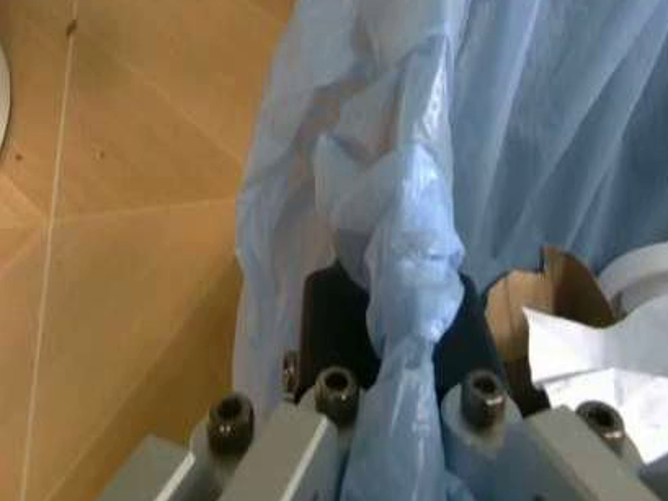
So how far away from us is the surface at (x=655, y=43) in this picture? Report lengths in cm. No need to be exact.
Around 19 centimeters.
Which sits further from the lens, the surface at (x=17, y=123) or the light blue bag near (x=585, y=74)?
The surface at (x=17, y=123), by depth.
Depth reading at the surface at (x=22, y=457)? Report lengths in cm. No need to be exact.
Roughly 39 centimeters.
